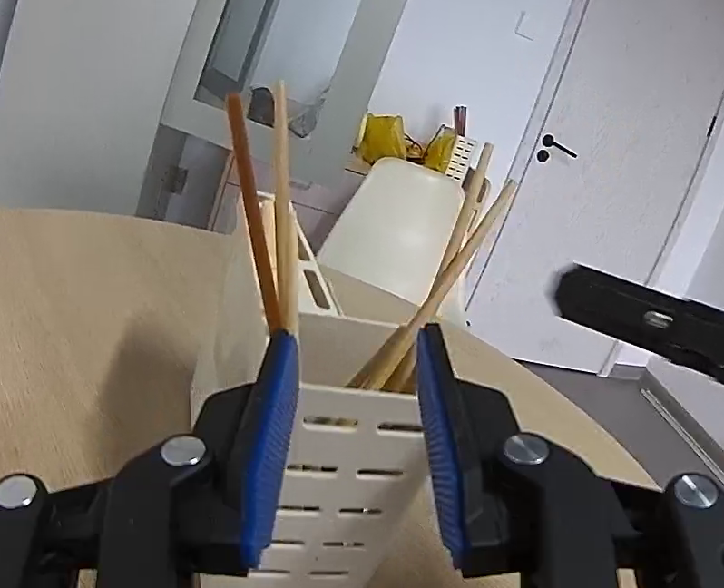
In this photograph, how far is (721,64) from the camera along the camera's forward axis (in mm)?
2197

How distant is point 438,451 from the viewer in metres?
0.085

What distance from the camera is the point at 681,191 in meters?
2.463

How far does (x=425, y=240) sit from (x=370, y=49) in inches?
22.61

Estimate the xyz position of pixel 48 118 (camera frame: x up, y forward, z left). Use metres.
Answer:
(0.357, 1.023, 0.681)

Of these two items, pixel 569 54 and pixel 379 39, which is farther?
pixel 569 54

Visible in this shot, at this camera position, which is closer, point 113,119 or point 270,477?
point 270,477

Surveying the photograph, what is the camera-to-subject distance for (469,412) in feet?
0.286

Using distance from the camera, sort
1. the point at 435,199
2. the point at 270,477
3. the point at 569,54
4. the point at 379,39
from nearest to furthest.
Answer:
the point at 270,477 < the point at 379,39 < the point at 435,199 < the point at 569,54

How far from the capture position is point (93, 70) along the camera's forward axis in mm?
998

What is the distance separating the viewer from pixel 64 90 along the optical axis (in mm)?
1005

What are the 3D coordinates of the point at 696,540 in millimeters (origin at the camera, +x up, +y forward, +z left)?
(-32, 55, -41)

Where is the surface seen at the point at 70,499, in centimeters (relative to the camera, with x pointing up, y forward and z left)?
(-3.3, 7.3, 4.4)

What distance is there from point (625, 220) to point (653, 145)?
0.387m

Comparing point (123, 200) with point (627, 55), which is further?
point (627, 55)

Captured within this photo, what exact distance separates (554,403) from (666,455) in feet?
7.067

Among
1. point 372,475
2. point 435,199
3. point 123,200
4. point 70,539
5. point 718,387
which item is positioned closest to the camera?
point 70,539

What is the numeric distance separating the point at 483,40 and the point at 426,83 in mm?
293

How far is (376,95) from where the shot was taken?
2.009 m

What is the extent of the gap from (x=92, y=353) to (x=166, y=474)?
388 millimetres

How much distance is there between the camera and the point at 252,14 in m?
1.013

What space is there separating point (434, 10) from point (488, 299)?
1296 mm

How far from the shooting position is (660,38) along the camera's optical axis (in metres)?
2.097
